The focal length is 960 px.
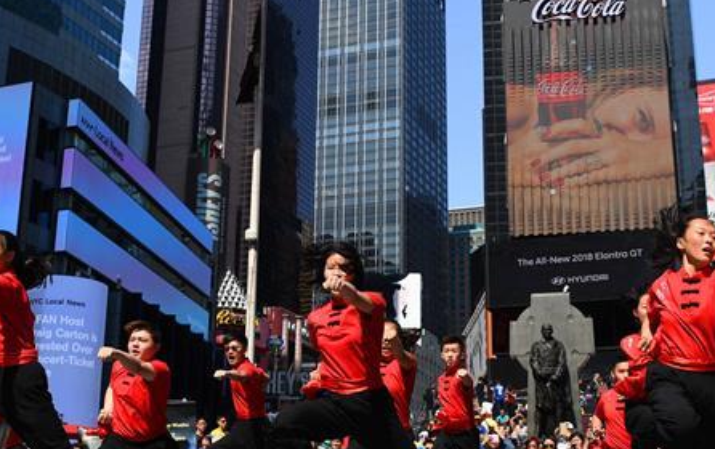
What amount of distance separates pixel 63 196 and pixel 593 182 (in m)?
36.1

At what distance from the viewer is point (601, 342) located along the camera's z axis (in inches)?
2666

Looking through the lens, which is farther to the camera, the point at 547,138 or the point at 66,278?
the point at 547,138

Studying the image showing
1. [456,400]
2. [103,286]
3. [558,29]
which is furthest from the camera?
[558,29]

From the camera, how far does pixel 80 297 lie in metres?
56.8

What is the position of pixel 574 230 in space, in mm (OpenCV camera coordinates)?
(14876, 386, 65395)

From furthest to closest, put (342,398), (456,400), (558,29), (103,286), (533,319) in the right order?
1. (558,29)
2. (103,286)
3. (533,319)
4. (456,400)
5. (342,398)

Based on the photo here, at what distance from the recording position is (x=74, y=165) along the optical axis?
66.9 m

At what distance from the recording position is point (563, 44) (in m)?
68.5

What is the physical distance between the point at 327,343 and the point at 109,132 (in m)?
70.4

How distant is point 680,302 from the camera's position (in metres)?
7.17

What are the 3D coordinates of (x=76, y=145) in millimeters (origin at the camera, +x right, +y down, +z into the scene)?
(-19247, -5429, 67218)

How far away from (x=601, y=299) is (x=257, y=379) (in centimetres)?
5481

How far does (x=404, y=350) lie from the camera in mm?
9409

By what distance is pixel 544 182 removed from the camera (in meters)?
66.7

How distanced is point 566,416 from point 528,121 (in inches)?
1151

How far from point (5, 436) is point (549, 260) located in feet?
190

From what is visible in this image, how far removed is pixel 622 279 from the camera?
204ft

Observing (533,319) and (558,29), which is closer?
(533,319)

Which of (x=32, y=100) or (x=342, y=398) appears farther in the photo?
(x=32, y=100)

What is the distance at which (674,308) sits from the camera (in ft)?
23.6

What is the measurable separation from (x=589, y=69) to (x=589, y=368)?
20973 mm

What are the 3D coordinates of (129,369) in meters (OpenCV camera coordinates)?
(-2.07, 1.32, 8.84)
